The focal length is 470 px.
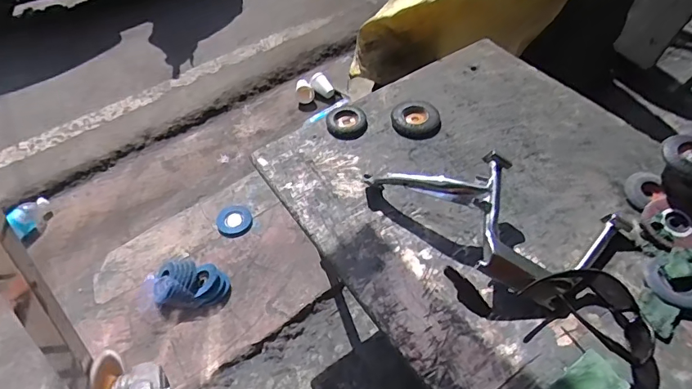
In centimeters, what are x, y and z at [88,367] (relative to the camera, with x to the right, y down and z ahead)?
(-27.0, 18.2, 49.1)

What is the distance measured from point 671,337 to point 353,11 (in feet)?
6.433

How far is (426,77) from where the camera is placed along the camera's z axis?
108.1cm

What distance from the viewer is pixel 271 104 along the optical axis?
1.941 m

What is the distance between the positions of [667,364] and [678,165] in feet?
1.076

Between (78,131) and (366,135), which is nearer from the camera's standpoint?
(366,135)

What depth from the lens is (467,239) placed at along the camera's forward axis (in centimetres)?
82.4

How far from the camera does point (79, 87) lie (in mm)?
2022

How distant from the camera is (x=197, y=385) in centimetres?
105.6

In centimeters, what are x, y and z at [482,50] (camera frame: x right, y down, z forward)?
(32.7, -34.6, 112.1)

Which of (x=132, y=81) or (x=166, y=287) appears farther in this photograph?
(x=132, y=81)

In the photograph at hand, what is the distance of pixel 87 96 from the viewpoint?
196.4 centimetres

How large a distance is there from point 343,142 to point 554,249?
17.55 inches

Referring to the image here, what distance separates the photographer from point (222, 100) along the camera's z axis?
6.327ft

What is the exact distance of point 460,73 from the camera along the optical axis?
1.090 meters

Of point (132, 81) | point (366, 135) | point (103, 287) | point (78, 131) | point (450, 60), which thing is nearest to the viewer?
point (366, 135)

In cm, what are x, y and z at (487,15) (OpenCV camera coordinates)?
(37.1, -47.2, 123.0)

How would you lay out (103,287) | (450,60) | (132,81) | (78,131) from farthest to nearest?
(132,81), (78,131), (103,287), (450,60)

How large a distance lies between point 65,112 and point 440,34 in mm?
1521

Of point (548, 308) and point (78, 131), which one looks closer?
point (548, 308)

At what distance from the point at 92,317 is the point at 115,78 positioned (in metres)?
1.253

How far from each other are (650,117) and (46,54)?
9.007 feet

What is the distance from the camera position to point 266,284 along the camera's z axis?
1213 millimetres
